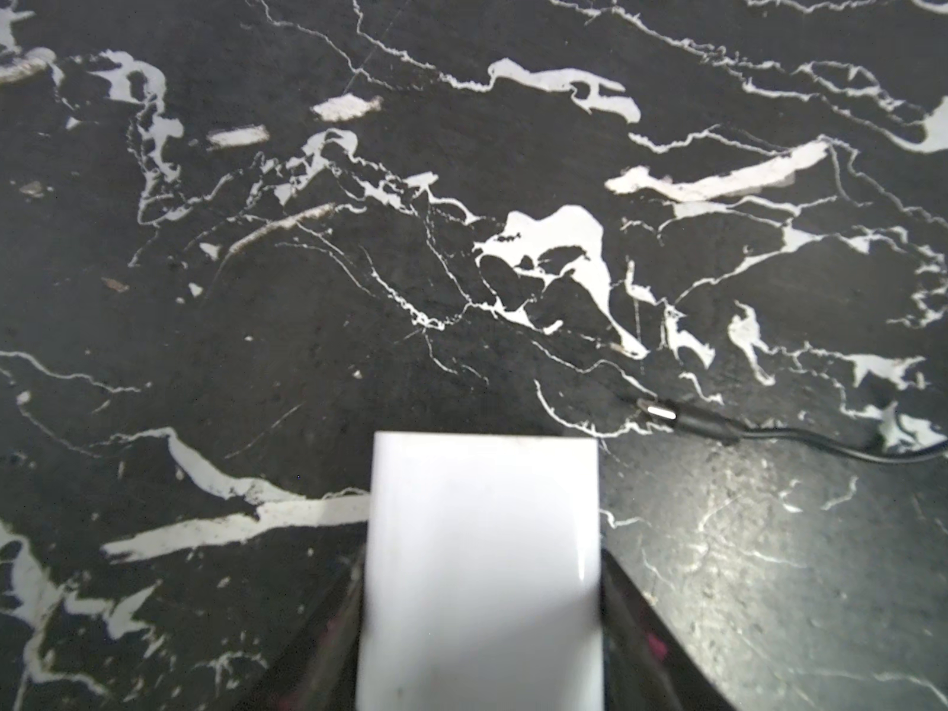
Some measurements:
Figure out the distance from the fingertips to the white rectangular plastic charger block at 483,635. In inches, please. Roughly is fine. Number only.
1
